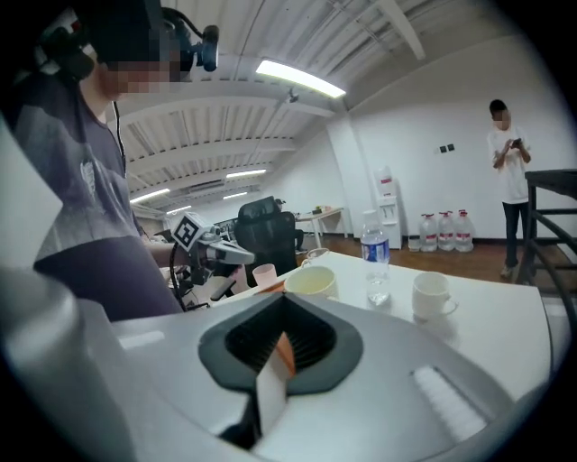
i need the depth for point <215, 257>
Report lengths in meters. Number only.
0.264
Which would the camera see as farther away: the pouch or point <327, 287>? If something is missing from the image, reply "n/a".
n/a
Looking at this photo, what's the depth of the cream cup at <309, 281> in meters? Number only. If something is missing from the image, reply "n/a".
0.248
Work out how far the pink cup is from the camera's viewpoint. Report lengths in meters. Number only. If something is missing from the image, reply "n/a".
0.423
